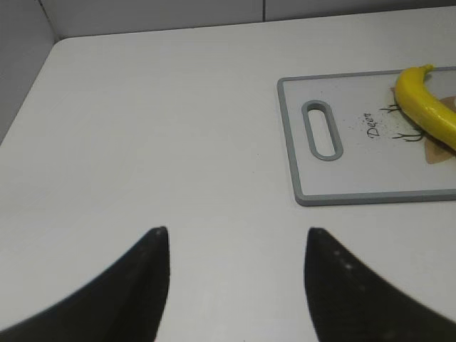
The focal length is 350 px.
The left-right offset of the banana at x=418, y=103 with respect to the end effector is 22.7 centimetres to the right.
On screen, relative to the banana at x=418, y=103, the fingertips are lower.
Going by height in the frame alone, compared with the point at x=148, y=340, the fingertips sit higher.
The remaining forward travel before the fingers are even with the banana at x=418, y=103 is 33.0 centimetres.
